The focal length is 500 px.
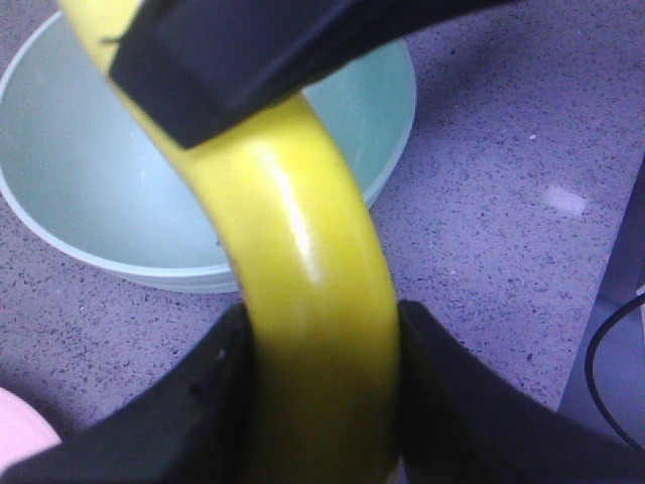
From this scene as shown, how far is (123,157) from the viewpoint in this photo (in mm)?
294

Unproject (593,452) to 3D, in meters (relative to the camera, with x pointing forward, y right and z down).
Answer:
(0.063, 0.034, 0.029)

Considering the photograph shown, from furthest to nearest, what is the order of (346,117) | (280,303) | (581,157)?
(581,157)
(346,117)
(280,303)

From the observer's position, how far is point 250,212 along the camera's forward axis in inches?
3.75

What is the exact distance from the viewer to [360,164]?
10.58 inches

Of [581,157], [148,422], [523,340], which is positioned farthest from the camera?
[581,157]

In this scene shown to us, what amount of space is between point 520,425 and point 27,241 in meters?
0.306

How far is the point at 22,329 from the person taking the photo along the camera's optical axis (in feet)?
0.888

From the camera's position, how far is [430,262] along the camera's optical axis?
11.57 inches

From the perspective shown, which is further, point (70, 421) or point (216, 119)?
point (70, 421)

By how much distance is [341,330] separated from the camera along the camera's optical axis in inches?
3.74

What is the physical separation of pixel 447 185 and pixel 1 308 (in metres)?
0.271

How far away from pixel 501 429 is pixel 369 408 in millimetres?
17

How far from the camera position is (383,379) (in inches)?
3.11

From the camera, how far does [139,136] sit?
0.305 metres

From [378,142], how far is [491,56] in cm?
18.1

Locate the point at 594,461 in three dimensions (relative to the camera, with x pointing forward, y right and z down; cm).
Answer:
(6.2, 3.3, 2.9)

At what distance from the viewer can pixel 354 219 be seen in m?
0.099

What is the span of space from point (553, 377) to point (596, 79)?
0.743ft

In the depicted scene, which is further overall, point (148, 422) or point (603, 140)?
point (603, 140)

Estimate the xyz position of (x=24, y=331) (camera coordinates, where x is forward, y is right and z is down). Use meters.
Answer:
(0.270, -0.161, 0.059)

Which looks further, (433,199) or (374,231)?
(433,199)
